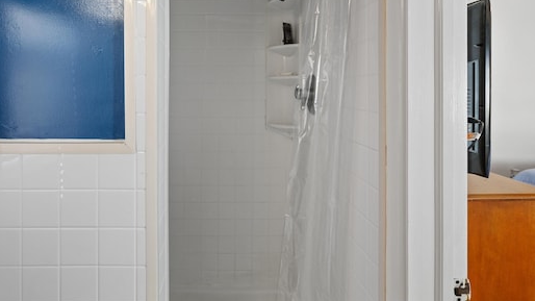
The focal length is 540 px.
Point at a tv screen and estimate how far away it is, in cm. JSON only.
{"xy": [478, 88], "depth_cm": 166.0}
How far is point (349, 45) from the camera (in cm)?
164.3
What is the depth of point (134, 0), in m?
1.486
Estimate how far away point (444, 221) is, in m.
1.325
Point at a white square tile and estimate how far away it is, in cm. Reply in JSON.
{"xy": [42, 171], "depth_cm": 149.8}
